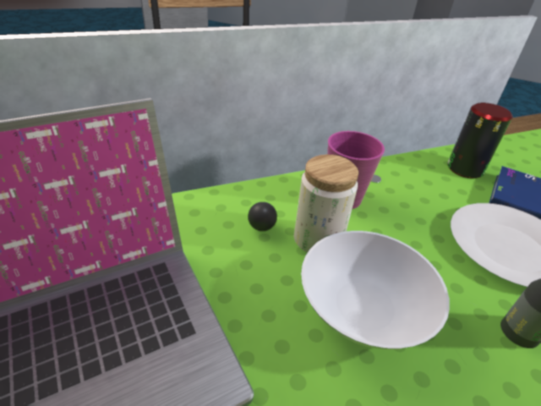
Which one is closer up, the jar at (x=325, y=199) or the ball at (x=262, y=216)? jar
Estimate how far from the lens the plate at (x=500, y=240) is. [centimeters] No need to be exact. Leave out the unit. 56
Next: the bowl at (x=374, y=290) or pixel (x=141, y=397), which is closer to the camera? pixel (x=141, y=397)
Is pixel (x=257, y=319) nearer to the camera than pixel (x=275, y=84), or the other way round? pixel (x=257, y=319)
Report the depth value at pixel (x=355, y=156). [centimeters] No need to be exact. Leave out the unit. 61
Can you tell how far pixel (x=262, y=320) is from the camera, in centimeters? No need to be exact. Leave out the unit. 43
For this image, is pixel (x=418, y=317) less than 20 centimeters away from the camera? no
